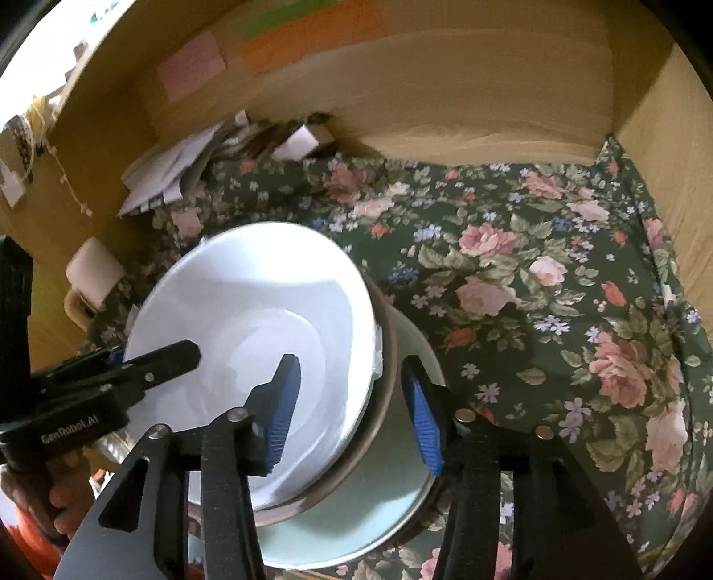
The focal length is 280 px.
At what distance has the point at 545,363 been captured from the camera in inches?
5.59

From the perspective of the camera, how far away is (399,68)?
25.8cm

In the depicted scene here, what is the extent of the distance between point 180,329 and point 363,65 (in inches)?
14.28

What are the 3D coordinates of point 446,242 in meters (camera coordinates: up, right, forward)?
(0.052, 0.094, 0.251)

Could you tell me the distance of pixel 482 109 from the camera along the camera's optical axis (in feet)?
0.890

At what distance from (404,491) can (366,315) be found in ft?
0.289

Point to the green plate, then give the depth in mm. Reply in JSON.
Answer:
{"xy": [356, 526], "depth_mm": 103}

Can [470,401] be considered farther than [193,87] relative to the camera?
No

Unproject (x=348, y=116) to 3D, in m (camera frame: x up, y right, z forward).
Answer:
(0.255, -0.002, 0.332)

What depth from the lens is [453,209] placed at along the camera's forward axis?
0.278 m

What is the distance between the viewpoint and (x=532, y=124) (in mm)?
259

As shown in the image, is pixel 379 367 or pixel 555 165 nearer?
pixel 379 367

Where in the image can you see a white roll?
(93,272)

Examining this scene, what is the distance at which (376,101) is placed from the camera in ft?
1.004

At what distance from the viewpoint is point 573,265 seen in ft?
0.616

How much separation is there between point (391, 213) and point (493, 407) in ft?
0.755

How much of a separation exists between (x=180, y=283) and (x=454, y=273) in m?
0.210

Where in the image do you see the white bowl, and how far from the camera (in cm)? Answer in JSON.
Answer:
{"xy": [250, 330], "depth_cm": 16.3}

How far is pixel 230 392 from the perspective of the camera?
14.7 centimetres

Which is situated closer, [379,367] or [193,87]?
[379,367]

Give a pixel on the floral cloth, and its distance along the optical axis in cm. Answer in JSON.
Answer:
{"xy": [534, 277], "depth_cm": 19.5}
